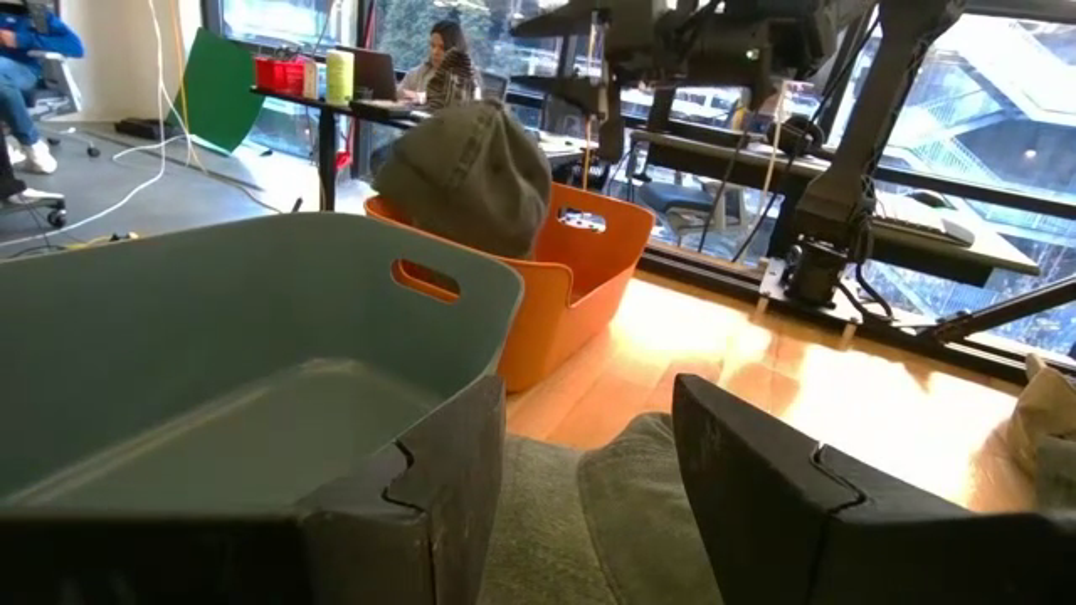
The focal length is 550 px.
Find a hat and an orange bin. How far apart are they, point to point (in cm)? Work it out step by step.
Hat: at (464, 182), depth ≈ 42.6 cm
Orange bin: at (569, 311), depth ≈ 42.8 cm
Gap in the image plane ≈ 13.0 cm
Depth gap = 42.8 - 42.6 = 0.2 cm
Straight-line distance = sqrt(gap in the image plane^2 + depth gap^2) = sqrt(13.0^2 + 0.2^2) = 13.0 cm
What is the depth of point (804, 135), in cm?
119.6
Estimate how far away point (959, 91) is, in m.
2.538
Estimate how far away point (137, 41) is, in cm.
437.5
